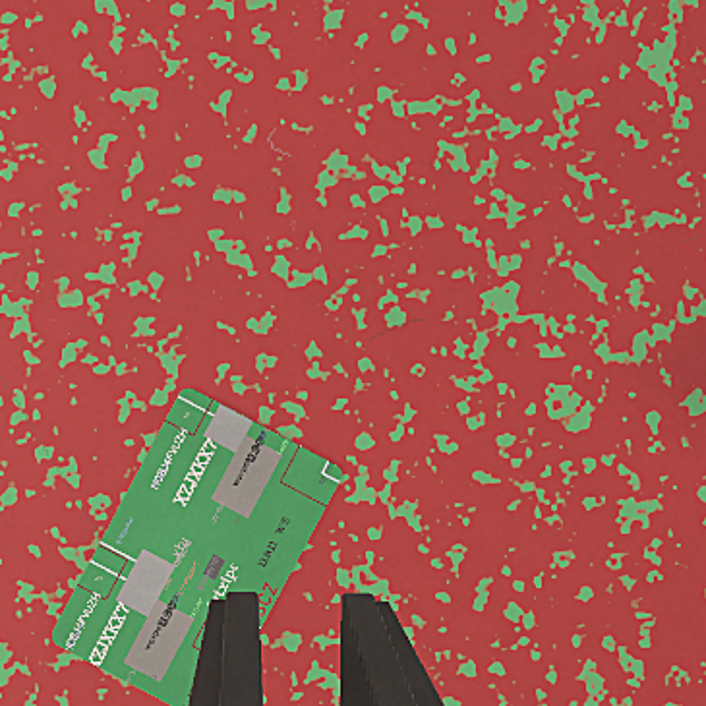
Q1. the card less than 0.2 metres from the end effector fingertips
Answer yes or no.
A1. Yes.

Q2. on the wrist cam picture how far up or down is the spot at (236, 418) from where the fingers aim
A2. Up 0.023 metres.

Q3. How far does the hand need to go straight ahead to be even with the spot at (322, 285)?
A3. ~0.104 metres.

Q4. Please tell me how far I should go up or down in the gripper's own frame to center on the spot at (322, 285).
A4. Up 0.062 metres.

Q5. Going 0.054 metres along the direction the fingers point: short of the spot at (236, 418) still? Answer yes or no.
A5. Yes.

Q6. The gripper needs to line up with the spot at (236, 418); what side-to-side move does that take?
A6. Left 0.012 metres.

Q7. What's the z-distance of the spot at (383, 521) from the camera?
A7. ~0.247 metres.

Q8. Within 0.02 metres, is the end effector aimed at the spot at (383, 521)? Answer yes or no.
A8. No.

